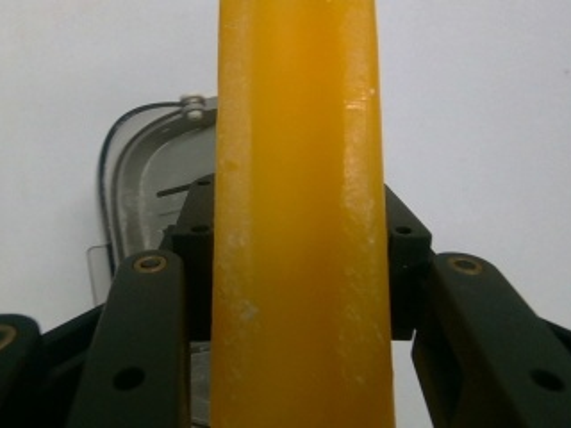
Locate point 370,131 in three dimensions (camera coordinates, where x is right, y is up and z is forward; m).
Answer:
(0.017, 0.017, 0.078)

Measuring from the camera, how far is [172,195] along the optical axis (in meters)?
0.158

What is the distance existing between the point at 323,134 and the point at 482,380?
48 mm

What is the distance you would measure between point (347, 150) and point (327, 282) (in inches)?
1.01

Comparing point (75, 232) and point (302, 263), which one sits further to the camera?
point (75, 232)

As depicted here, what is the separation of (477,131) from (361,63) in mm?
180

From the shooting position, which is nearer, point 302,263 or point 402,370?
point 302,263

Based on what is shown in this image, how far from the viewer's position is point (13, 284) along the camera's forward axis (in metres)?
0.164

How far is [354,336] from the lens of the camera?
0.071 meters

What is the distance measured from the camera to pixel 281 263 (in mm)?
72

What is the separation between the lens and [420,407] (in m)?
0.193

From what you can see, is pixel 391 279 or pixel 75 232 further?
pixel 75 232

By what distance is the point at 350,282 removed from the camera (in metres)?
0.073

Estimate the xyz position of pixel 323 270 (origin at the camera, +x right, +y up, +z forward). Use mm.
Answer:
(7, -10, 73)

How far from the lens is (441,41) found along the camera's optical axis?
238 mm

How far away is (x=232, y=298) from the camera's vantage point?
0.236ft

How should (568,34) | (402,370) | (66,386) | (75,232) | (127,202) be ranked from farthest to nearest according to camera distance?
(568,34) → (402,370) → (75,232) → (127,202) → (66,386)

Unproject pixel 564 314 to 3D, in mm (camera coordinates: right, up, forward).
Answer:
(152, -55, 221)

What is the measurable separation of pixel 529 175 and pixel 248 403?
22.7cm

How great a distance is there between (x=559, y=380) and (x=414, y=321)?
0.112ft

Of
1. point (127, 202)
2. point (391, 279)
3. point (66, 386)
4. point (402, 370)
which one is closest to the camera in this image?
point (66, 386)

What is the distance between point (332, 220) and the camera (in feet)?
0.243

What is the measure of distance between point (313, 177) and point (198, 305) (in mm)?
37
